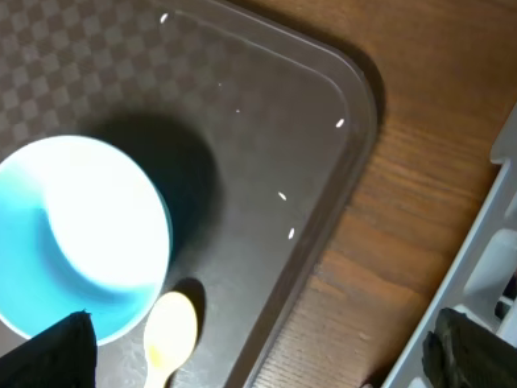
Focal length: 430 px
Input: If you guide a person sharing the camera's view toward the pale yellow plastic spoon @ (170, 335) by clock directions, with 12 straight ahead, is it closer to 3 o'clock or 9 o'clock?
Output: 9 o'clock
Input: Which way does the pale yellow plastic spoon @ (170, 335) travel if it's shoved outward, away from the photo's middle, right or left?
Output: left
